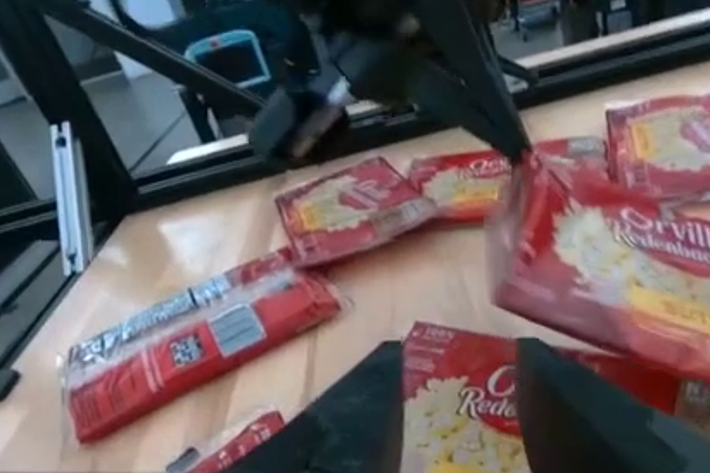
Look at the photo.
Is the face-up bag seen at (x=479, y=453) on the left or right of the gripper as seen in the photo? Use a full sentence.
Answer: In this image, the face-up bag seen at (x=479, y=453) sits on the gripper's right.
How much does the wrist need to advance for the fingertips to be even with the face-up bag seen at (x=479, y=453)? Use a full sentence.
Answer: The approach-axis offset between the TCP and the face-up bag seen at (x=479, y=453) is 8.1 centimetres.
